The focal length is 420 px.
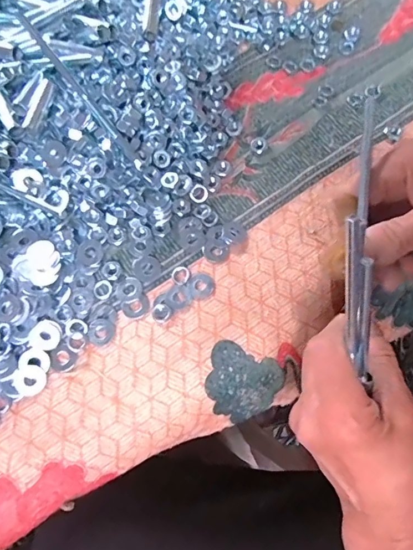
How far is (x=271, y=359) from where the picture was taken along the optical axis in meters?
0.290

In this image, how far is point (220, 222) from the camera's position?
320 mm

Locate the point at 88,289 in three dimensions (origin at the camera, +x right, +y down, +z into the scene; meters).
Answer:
(-0.083, 0.010, 0.307)

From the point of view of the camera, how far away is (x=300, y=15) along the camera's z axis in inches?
14.66

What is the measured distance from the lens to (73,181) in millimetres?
316

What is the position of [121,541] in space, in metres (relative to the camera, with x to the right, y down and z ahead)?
(-0.056, 0.178, 0.285)

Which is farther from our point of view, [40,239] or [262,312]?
[40,239]

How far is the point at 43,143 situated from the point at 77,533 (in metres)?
0.274

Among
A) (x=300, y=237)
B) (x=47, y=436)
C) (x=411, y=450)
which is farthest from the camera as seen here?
(x=300, y=237)

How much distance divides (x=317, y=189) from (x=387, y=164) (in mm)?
83

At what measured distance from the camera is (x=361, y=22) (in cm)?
36.7

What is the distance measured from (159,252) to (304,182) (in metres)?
0.122

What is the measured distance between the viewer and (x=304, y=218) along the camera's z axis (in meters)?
0.312

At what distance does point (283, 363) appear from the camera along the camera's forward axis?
0.296m

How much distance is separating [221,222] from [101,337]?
11.9 cm

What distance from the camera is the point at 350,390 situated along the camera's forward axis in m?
0.215

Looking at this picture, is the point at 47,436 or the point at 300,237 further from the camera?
the point at 300,237

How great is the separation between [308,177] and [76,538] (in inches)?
11.82

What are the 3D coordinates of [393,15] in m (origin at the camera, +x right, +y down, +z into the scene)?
(0.165, -0.228, 0.364)

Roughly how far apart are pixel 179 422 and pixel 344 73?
0.309 m

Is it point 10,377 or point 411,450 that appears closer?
point 411,450

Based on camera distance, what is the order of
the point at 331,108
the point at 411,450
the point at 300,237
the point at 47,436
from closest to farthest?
the point at 411,450
the point at 47,436
the point at 300,237
the point at 331,108

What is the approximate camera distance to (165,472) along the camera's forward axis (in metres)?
0.311
